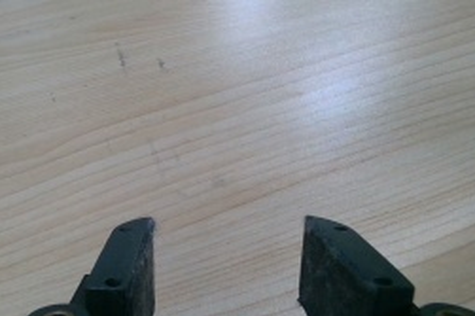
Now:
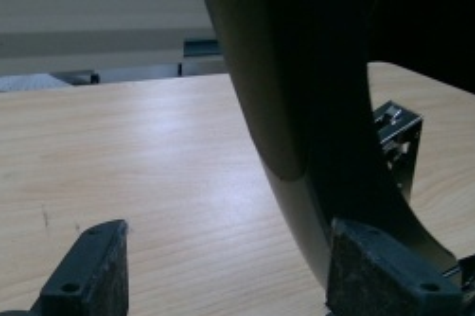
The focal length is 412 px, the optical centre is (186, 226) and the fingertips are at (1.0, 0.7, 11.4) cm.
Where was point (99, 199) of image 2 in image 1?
[183, 30]
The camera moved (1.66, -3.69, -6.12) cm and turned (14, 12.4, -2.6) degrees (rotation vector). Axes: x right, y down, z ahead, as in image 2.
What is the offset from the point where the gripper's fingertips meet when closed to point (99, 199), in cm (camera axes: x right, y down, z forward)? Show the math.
Match in image 1: (183, 30)
Lens distortion: small
Without the rotation = (183, 30) rotated by (-14, -12.4, 2.6) degrees = (102, 138)
Shift in y = 138 - 199 = -61 px
Pixels from centre = 138 - 226 = -88 px
Depth = (focal length * move down - pixels from centre * move ahead) / shift = (412 * (-3.69) - (-88) * (-6.12)) / (-61) = (-1520.28 - 538.56) / (-61) = -2058.84 / (-61) = 33.8 cm
Right of the camera = (x - centre x) * depth / focal length = (99 - 186) * 33.8 / 412 = -7.1 cm
Down from the camera = (y - centre y) * depth / focal length = (199 - 226) * 33.8 / 412 = -2.2 cm
From the fingertips = (right, down, depth) - fingertips = (-7.1, -2.2, 33.8) - (1.0, 0.7, 11.4) = (-8.1, -2.9, 22.4) cm
Between the fingers? no
